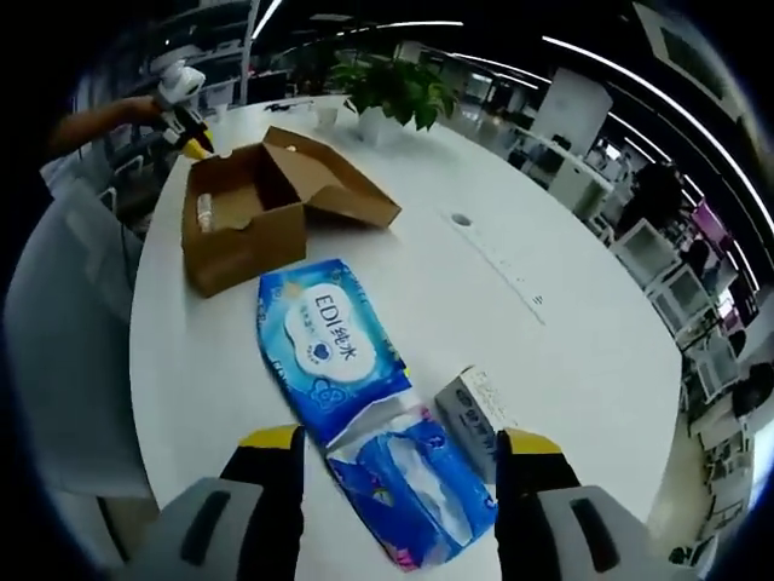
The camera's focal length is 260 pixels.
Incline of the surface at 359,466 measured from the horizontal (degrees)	43
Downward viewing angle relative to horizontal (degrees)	49
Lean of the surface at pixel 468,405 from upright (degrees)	4
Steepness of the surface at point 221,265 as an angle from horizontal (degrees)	90
